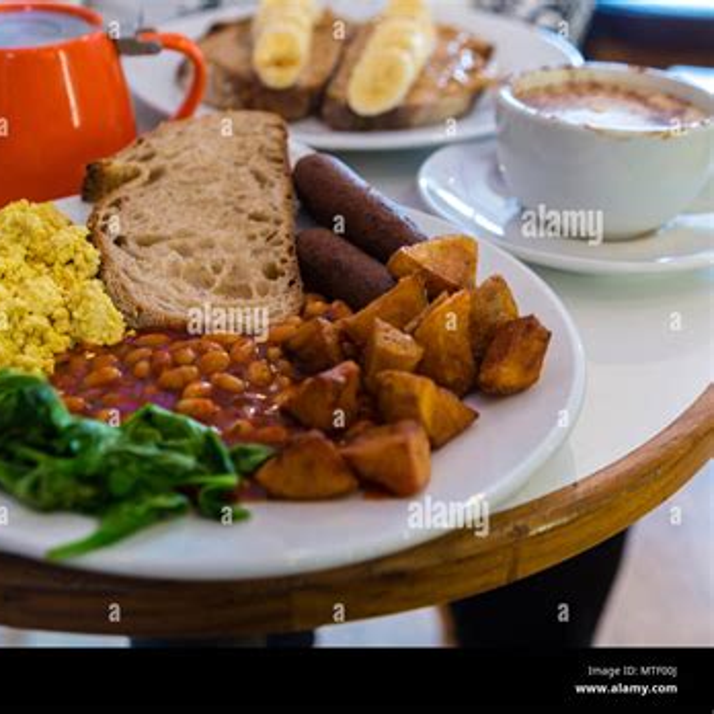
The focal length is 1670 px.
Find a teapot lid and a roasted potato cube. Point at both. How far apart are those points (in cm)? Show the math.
Teapot lid: pixel (17, 29), depth ≈ 78.4 cm
Roasted potato cube: pixel (306, 470), depth ≈ 56.8 cm
Difference in the image plane ≈ 23.0 cm
Depth difference = 78.4 − 56.8 = 21.6 cm
Distance = √(difference in the image plane² + depth difference²) = √(23.0² + 21.6²) = 31.6 cm
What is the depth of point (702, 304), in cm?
71.9
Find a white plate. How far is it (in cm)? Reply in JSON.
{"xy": [202, 542], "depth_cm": 55.0}
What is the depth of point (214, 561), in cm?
54.2
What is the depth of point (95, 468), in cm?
55.8
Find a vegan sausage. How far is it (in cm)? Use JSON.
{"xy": [353, 208], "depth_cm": 70.8}
